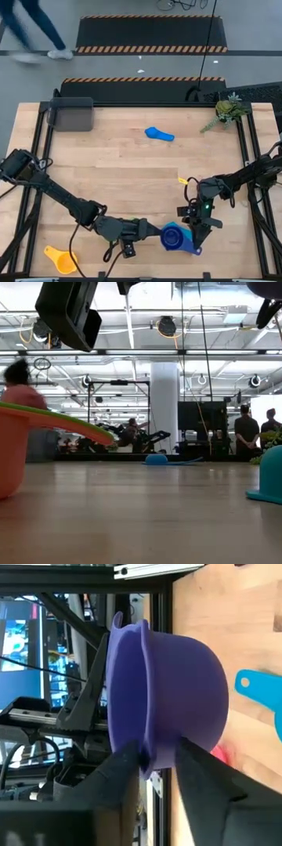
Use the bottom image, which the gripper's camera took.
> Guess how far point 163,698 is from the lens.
9.9 centimetres.
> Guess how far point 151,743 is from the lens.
9.8 centimetres.
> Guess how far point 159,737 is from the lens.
10.2 centimetres.
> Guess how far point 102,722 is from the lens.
21.9 centimetres.
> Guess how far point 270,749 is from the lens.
26.9 centimetres.
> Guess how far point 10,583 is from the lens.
39.7 centimetres.
